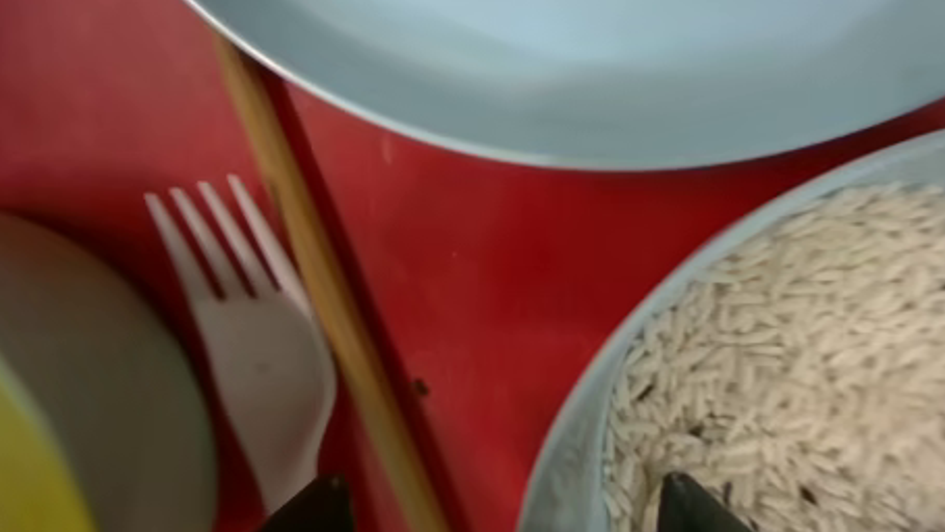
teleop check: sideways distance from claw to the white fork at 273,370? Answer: left by 4.7 cm
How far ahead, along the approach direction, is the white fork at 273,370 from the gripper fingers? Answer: 4.1 cm
